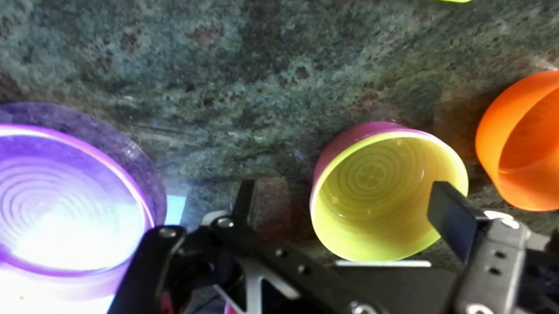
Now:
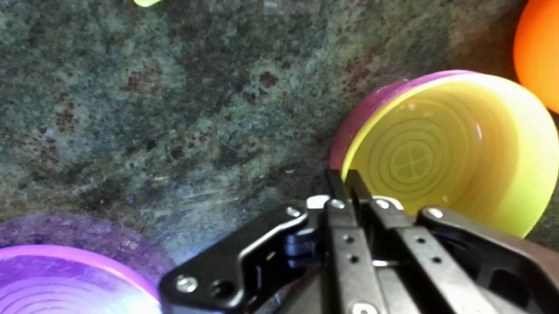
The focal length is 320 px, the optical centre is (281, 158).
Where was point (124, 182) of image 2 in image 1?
[155, 109]
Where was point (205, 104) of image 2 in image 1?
[246, 73]
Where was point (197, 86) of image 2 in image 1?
[246, 56]
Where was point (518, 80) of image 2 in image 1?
[474, 143]
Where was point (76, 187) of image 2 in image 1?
[114, 98]
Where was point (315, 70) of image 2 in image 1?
[338, 80]
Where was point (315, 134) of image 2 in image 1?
[318, 127]
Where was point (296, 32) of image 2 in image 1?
[337, 46]
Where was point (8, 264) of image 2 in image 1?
[28, 140]
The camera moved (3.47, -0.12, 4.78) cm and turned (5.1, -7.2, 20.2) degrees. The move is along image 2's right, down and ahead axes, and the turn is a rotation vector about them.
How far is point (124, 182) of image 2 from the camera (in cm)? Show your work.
Same point in image 1: (155, 109)
Lens distortion: small
Corrected for the turn = (155, 109) rotated by (-5.1, 7.2, -20.2) degrees = (195, 176)
Parallax in x = 195 - 124 = 71 px
Pixels from centre = 195 - 281 = -86 px
Depth = (focal length × move right - pixels from centre × move ahead) / parallax = (320 × 3.47 - (-86) × 4.78) / 71 = (1110.4 - (-411.08)) / 71 = 1521.48 / 71 = 21.4 cm
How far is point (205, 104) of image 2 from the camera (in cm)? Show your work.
Same point in image 1: (246, 73)
Lens distortion: small
Corrected for the turn = (246, 73) rotated by (-5.1, 7.2, -20.2) degrees = (264, 113)
Parallax in x = 264 - 205 = 59 px
Pixels from centre = 264 - 281 = -17 px
Depth = (focal length × move right - pixels from centre × move ahead) / parallax = (320 × 3.47 - (-17) × 4.78) / 59 = (1110.4 - (-81.26)) / 59 = 1191.66 / 59 = 20.2 cm
